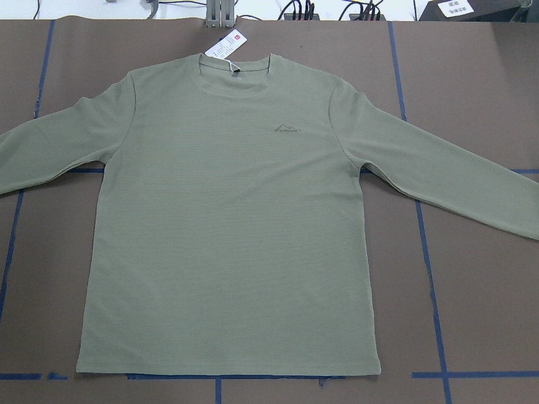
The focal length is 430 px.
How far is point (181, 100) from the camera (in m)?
0.96
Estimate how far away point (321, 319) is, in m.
0.79
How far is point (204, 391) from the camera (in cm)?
75.0
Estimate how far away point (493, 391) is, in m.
0.76
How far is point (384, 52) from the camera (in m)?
1.02
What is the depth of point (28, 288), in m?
0.81
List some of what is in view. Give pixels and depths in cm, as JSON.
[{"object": "olive green long-sleeve shirt", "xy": [230, 233], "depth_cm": 85.2}, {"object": "black labelled box", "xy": [444, 10], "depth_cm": 110.2}, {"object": "white paper hang tag", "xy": [228, 44], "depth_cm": 101.6}, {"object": "aluminium frame post", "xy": [220, 13], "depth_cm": 99.0}]
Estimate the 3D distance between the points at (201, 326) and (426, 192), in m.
0.53
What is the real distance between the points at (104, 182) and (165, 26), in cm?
42.6
